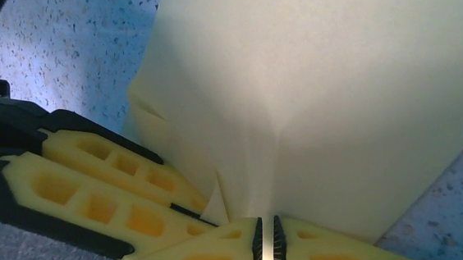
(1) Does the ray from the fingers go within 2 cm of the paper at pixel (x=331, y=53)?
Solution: no
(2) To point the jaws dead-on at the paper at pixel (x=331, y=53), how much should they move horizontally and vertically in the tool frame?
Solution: It's 1.5 cm to the right and 5.1 cm up in the gripper's frame.
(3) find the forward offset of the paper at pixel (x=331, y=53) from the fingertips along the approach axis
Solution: It's 0.8 cm.
